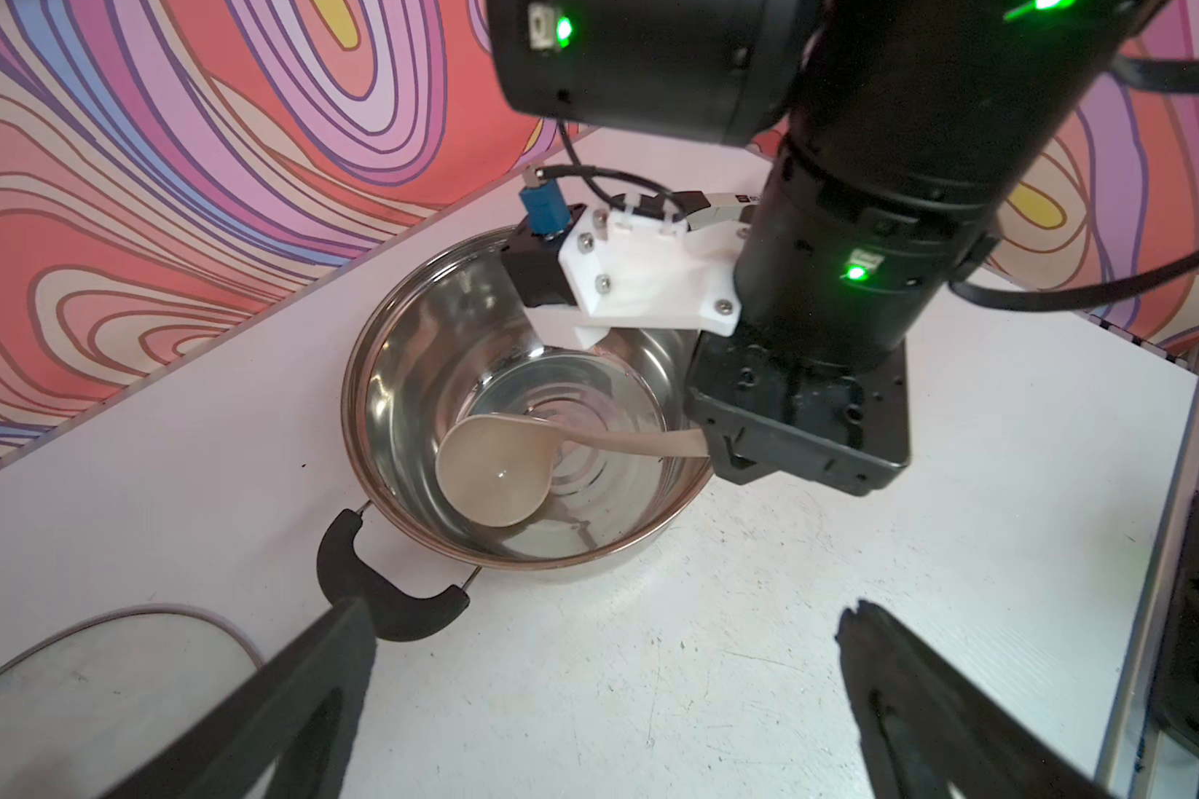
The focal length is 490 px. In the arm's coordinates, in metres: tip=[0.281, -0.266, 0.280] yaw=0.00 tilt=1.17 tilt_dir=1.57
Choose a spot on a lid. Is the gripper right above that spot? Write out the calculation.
Lid: pixel (96, 680)
Where the gripper would land: (607, 740)
Offset right in the image ≈ -0.337 m
Offset up in the image ≈ 0.030 m
Image right, in the arm's axes = (cos(yaw), sin(yaw)) = (cos(0.00), sin(0.00)) = (1.000, 0.000)
Image up, in the arm's axes = (-sin(yaw), cos(yaw)) = (0.000, 1.000)
Move = offset right * image right + offset up * image up = -0.337 * (1.000, 0.000) + 0.030 * (0.000, 1.000) = (-0.337, 0.030) m
Target = tip + move = (0.281, -0.266) + (-0.337, 0.030) = (-0.056, -0.236) m
Distance to move = sqrt((-0.337)^2 + 0.030^2) = 0.338 m
Lined up (within 0.02 m)? 0.338 >= 0.02, so no
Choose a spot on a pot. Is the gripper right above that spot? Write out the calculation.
Pot: pixel (390, 393)
Where the gripper would land: (607, 740)
Offset right in the image ≈ -0.155 m
Offset up in the image ≈ 0.182 m
Image right, in the arm's axes = (cos(yaw), sin(yaw)) = (cos(0.00), sin(0.00)) = (1.000, 0.000)
Image up, in the arm's axes = (-sin(yaw), cos(yaw)) = (0.000, 1.000)
Move = offset right * image right + offset up * image up = -0.155 * (1.000, 0.000) + 0.182 * (0.000, 1.000) = (-0.155, 0.182) m
Target = tip + move = (0.281, -0.266) + (-0.155, 0.182) = (0.126, -0.084) m
Distance to move = sqrt((-0.155)^2 + 0.182^2) = 0.239 m
Lined up (within 0.02 m)? 0.239 >= 0.02, so no
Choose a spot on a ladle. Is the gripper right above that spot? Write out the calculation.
Ladle: pixel (495, 473)
Where the gripper would land: (607, 740)
Offset right in the image ≈ -0.079 m
Offset up in the image ≈ 0.139 m
Image right, in the arm's axes = (cos(yaw), sin(yaw)) = (cos(0.00), sin(0.00)) = (1.000, 0.000)
Image up, in the arm's axes = (-sin(yaw), cos(yaw)) = (0.000, 1.000)
Move = offset right * image right + offset up * image up = -0.079 * (1.000, 0.000) + 0.139 * (0.000, 1.000) = (-0.079, 0.139) m
Target = tip + move = (0.281, -0.266) + (-0.079, 0.139) = (0.202, -0.127) m
Distance to move = sqrt((-0.079)^2 + 0.139^2) = 0.160 m
Lined up (within 0.02 m)? 0.160 >= 0.02, so no
